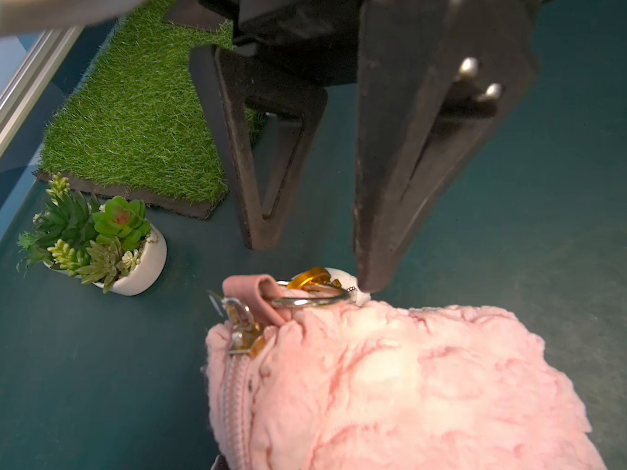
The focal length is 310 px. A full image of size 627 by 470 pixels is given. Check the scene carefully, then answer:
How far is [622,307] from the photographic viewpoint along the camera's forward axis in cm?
22.4

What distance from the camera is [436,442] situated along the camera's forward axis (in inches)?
3.70

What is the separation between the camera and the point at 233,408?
0.069 metres

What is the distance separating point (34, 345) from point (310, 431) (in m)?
0.382

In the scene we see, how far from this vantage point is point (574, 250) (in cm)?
24.2

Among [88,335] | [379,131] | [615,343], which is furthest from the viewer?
[88,335]

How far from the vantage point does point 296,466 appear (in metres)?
0.070

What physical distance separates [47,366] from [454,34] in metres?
0.404

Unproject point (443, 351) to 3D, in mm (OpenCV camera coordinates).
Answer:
(41, 36, 107)

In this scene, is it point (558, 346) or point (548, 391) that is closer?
point (548, 391)

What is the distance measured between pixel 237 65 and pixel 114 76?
18.25 inches

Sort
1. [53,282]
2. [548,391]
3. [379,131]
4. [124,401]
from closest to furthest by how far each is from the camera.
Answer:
[379,131] < [548,391] < [124,401] < [53,282]

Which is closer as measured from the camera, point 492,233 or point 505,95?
point 505,95

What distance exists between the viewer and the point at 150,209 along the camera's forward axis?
1.092 feet

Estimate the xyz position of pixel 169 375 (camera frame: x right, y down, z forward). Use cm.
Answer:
(-12.8, 11.7, 24.9)

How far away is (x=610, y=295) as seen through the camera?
22.7 cm

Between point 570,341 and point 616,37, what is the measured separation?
0.770 ft

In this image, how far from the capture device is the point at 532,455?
10.4cm

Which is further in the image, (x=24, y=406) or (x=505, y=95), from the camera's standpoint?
(x=24, y=406)

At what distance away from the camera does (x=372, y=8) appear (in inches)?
3.00

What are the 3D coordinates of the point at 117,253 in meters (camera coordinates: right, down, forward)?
(-0.172, 0.015, 0.245)

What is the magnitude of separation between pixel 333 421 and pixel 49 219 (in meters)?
0.296
